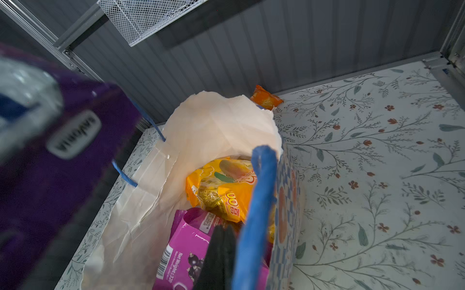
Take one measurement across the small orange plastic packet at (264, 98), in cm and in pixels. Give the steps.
Actual span ≈ 9.4 cm
Edges: (253, 91), (276, 106)
Span in the image = √((276 - 253)² + (106 - 91)²) = 27 px
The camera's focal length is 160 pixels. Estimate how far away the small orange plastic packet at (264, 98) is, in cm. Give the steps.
Distance from the camera = focal length · actual span / span in the image = 160 · 9.4 / 27 = 55.7 cm
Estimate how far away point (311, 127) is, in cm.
46.0
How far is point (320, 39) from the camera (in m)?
0.47
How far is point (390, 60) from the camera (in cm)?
47.7
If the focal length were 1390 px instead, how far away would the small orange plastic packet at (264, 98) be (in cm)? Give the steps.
Distance from the camera = focal length · actual span / span in the image = 1390 · 9.4 / 27 = 483.9 cm
